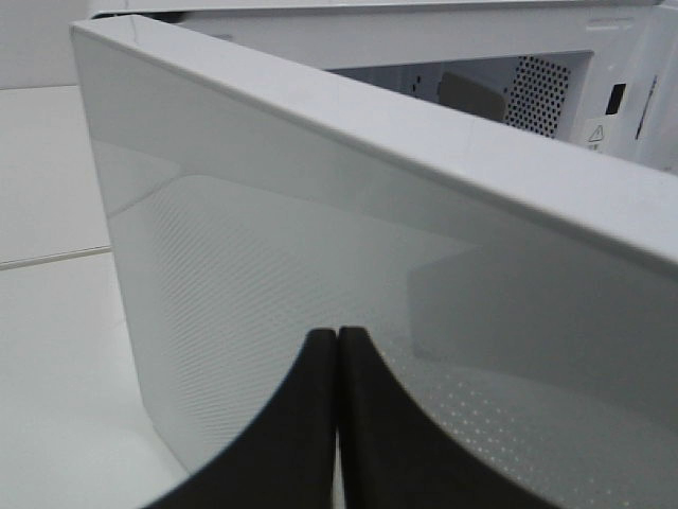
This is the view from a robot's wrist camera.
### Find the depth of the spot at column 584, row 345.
9.3 centimetres.

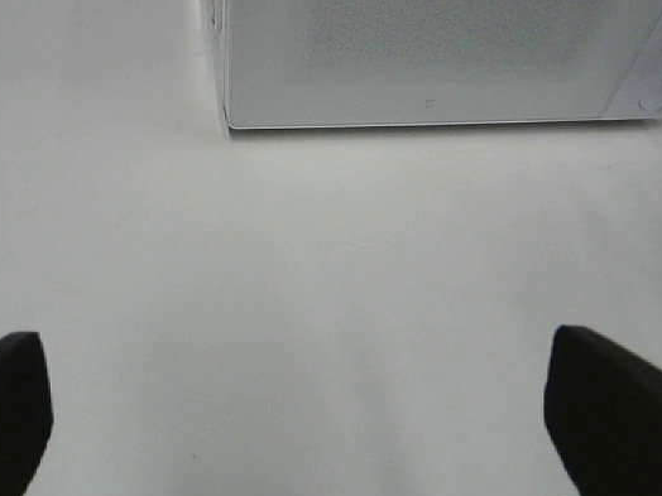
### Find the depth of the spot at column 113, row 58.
56.9 centimetres.

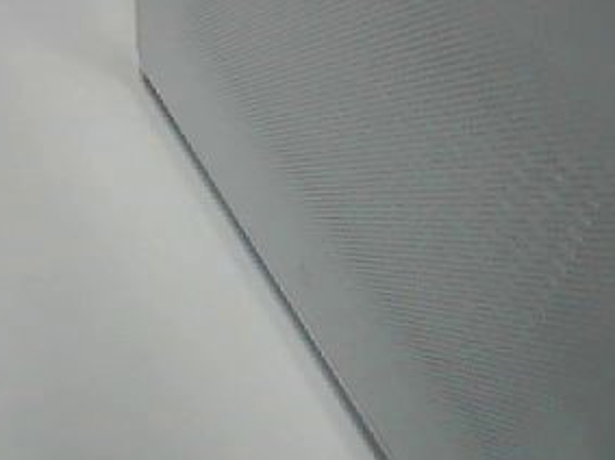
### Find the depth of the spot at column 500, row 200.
27.8 centimetres.

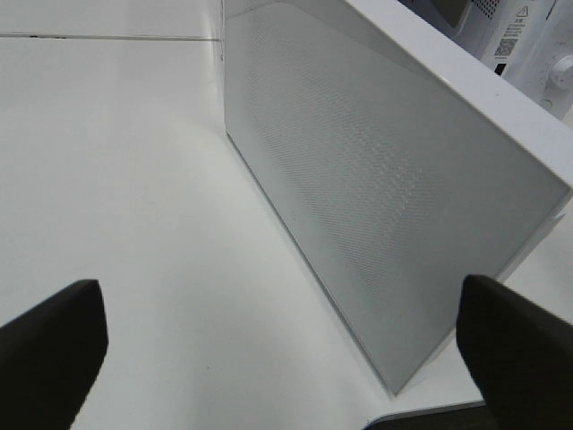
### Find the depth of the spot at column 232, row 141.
52.6 centimetres.

